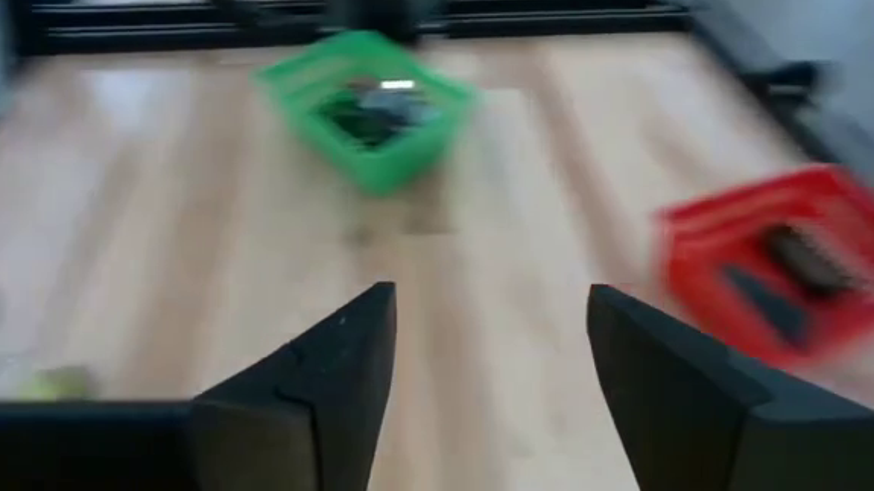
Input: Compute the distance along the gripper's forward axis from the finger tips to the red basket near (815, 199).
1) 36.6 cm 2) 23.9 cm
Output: 2)
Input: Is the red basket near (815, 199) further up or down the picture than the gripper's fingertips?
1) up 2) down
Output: 1)
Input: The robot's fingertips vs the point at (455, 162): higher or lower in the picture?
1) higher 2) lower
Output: 2)
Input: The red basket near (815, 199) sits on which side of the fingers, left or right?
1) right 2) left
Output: 1)
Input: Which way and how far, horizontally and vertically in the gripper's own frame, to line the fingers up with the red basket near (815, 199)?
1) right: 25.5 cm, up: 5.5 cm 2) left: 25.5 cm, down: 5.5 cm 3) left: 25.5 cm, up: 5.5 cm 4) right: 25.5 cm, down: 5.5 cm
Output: 4)
